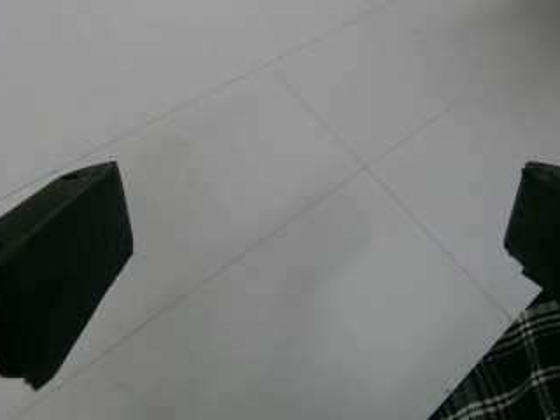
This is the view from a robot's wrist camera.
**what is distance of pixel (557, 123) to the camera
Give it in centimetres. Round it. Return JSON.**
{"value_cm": 24}

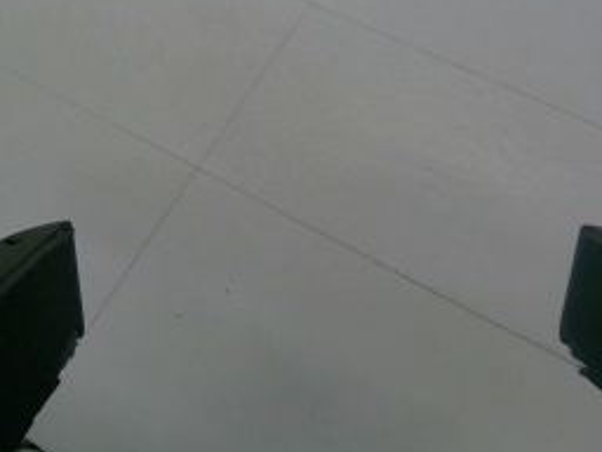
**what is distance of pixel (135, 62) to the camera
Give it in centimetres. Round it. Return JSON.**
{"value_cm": 21}

